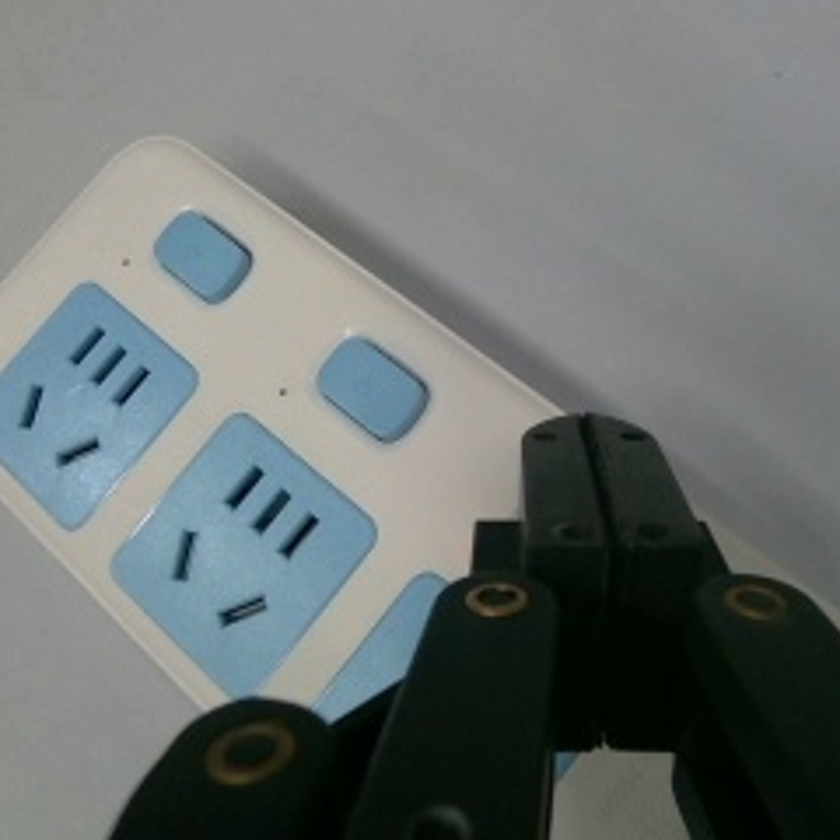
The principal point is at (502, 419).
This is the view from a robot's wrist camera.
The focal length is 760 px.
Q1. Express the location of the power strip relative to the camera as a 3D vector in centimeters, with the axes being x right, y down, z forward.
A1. (-4.5, 0.0, 12.6)

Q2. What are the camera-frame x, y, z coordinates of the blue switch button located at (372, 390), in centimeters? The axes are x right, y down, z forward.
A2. (-2.1, -0.5, 12.2)

